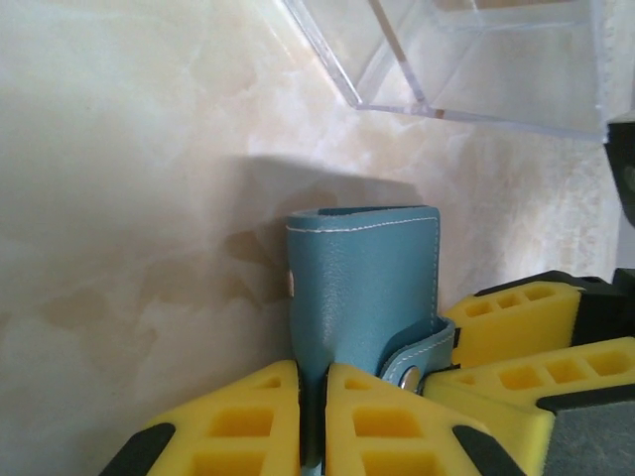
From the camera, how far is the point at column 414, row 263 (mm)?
The camera is 120 mm from the point at column 414, row 263.
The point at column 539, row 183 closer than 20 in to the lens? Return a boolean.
True
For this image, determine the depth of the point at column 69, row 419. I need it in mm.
Looks like 69 mm.
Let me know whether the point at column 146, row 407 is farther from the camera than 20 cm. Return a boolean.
False
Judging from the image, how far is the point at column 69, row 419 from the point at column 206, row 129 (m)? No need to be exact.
About 0.06 m apart.
